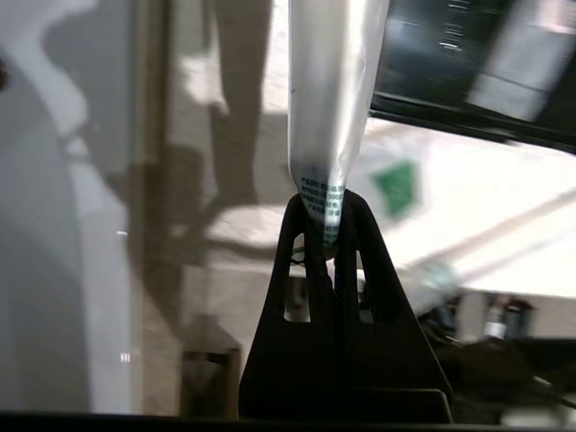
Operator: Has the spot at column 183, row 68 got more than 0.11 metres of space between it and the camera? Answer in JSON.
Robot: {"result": true}
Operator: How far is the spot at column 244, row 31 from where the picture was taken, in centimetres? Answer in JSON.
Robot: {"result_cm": 21.6}
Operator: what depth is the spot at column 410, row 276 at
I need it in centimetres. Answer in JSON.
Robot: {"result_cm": 28.9}
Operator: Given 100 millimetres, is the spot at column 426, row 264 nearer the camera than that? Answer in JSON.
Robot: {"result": false}
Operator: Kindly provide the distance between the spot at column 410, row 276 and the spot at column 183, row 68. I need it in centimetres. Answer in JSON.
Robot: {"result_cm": 20.9}
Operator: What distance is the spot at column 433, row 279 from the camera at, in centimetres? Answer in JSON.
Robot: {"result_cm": 29.2}
